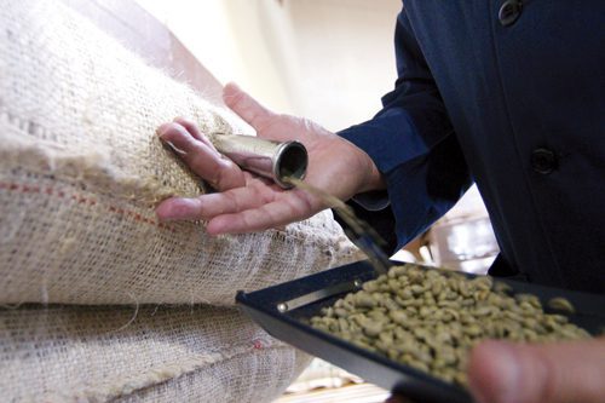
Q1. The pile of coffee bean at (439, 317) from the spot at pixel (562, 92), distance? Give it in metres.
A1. 0.233 m.

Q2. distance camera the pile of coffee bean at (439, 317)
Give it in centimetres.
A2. 51.6 cm.

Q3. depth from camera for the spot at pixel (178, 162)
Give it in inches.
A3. 22.5 in.

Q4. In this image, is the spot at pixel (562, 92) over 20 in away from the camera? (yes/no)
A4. Yes.

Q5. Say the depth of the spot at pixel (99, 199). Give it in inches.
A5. 19.2 in.

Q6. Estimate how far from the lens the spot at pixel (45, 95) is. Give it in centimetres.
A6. 46.9 cm.

